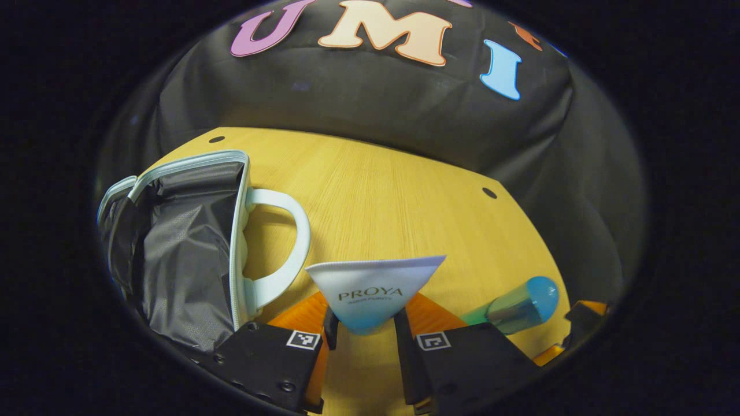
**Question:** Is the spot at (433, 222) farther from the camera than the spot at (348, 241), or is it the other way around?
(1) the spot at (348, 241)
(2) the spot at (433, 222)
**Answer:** (2)

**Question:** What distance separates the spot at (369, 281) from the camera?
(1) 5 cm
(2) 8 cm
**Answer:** (2)

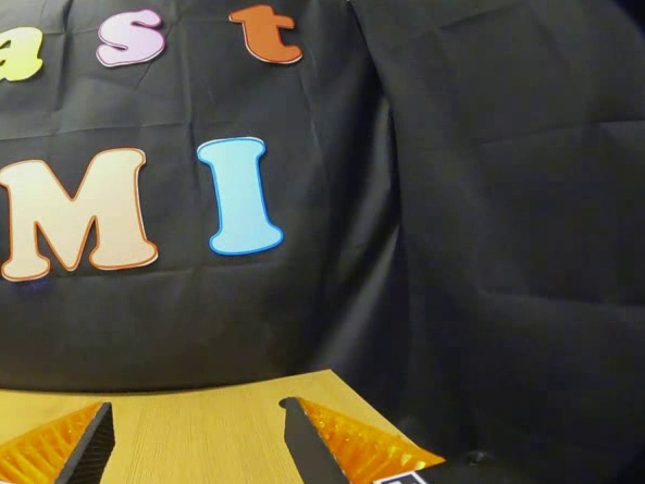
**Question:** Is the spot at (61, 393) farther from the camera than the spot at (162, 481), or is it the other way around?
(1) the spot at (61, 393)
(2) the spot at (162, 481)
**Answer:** (1)

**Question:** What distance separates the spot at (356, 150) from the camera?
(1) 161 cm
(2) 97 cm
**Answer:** (2)

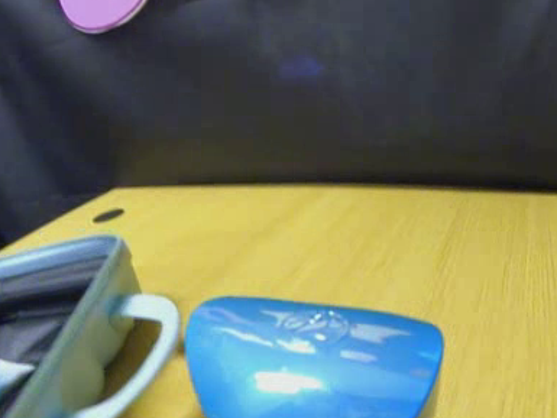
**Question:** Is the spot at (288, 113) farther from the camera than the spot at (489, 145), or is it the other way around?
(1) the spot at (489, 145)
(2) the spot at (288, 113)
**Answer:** (2)

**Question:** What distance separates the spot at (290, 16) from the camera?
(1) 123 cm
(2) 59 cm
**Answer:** (2)

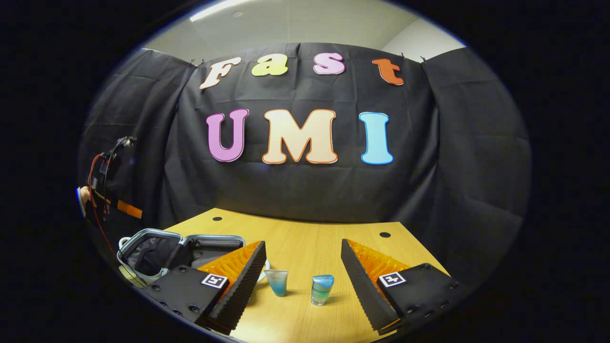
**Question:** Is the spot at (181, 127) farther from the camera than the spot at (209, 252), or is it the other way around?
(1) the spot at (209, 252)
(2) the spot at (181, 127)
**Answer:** (2)

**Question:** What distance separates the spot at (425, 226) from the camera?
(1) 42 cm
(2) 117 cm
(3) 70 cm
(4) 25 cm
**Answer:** (3)

